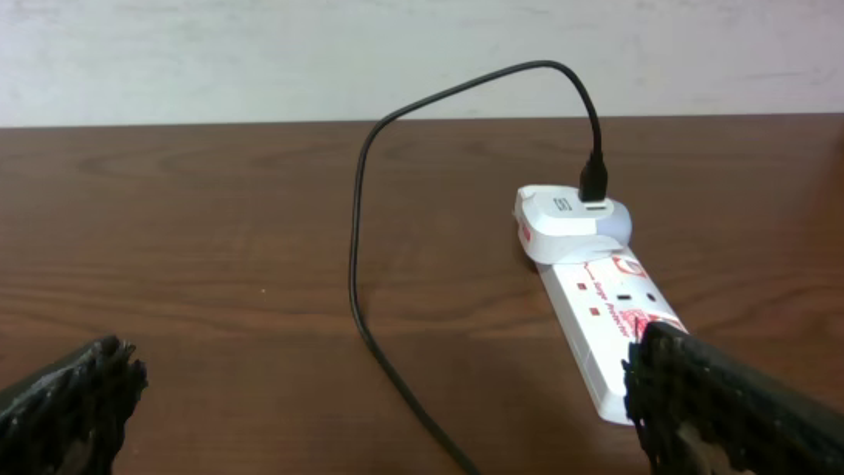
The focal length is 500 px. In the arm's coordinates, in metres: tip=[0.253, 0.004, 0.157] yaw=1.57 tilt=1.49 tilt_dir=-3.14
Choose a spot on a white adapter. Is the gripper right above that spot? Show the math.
White adapter: at (560, 220)
Going straight down, the gripper lands: below the picture
Gap right in the picture ≈ 0.119 m
Gap up in the picture ≈ 0.215 m
Picture right, in the arm's axes = (cos(yaw), sin(yaw)) = (cos(1.57), sin(1.57)) = (0.001, 1.000)
Picture up, in the arm's axes = (-sin(yaw), cos(yaw)) = (-1.000, 0.001)
Move = gap right × picture right + gap up × picture up = 0.119 × (0.001, 1.000) + 0.215 × (-1.000, 0.001) = (-0.215, 0.119) m
Goal = tip + move = (0.253, 0.004) + (-0.215, 0.119) = (0.038, 0.123) m
Distance to move = √((-0.215)² + 0.119²) = 0.246 m
Lined up (within 0.02 m)? 0.246 ≥ 0.02, so no
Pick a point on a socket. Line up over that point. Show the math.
Socket: at (600, 304)
Going straight down, the gripper lands: below the picture
Gap right in the picture ≈ 0.130 m
Gap up in the picture ≈ 0.164 m
Picture right, in the arm's axes = (cos(yaw), sin(yaw)) = (cos(1.57), sin(1.57)) = (0.001, 1.000)
Picture up, in the arm's axes = (-sin(yaw), cos(yaw)) = (-1.000, 0.001)
Move = gap right × picture right + gap up × picture up = 0.130 × (0.001, 1.000) + 0.164 × (-1.000, 0.001) = (-0.164, 0.130) m
Goal = tip + move = (0.253, 0.004) + (-0.164, 0.130) = (0.089, 0.134) m
Distance to move = √((-0.164)² + 0.130²) = 0.209 m
Lined up to begin with (within 0.02 m)? 0.209 ≥ 0.02, so no
